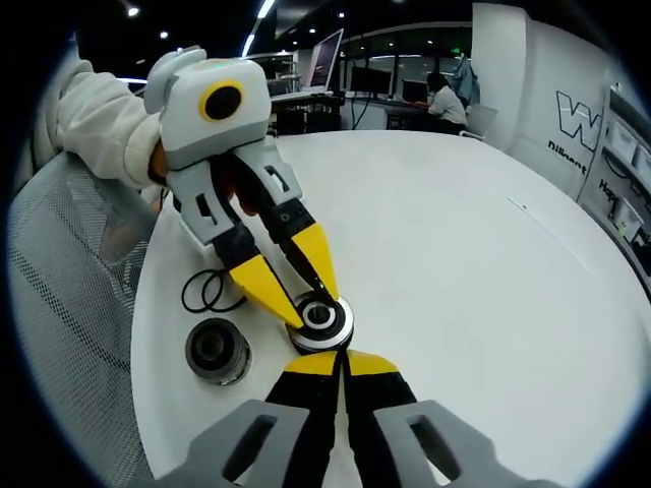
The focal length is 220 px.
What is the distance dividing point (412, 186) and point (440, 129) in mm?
1811

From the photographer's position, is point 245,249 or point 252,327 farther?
point 252,327

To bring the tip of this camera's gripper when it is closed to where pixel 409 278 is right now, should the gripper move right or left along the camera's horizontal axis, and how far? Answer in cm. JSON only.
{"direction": "right", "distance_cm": 5.6}

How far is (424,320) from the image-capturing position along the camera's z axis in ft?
0.46

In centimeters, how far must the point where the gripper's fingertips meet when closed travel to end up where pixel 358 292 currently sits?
4.6

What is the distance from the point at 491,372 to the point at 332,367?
0.384 ft

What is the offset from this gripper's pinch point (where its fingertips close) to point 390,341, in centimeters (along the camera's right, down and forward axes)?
(3.2, -0.2, 0.3)

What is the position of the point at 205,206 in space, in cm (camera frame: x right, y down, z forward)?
(-7.7, -2.6, 11.1)

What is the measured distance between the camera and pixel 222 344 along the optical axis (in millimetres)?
103

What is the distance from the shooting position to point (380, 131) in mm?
577

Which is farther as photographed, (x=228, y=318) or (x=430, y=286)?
(x=430, y=286)

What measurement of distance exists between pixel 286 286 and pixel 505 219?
0.31m

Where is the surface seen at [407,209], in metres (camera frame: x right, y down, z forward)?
(0.086, -0.048, 0.244)

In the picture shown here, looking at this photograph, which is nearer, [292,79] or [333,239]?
[333,239]

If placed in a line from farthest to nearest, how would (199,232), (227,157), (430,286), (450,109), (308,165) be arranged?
(450,109)
(308,165)
(430,286)
(227,157)
(199,232)

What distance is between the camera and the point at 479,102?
1498 millimetres

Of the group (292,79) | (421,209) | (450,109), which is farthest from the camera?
(292,79)

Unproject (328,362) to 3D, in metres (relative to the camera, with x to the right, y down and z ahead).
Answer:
(-0.003, 0.053, 0.091)

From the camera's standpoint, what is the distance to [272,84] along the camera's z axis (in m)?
2.85

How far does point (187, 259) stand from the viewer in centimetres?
17.7

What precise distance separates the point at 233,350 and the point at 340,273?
99mm

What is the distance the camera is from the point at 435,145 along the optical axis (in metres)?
0.52

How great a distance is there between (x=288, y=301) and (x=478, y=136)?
2140mm

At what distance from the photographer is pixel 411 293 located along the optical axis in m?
0.16

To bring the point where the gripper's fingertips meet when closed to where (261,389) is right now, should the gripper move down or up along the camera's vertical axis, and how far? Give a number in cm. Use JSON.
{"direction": "down", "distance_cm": 2.1}

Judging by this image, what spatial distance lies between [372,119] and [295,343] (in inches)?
88.50

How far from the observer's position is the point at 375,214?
234 mm
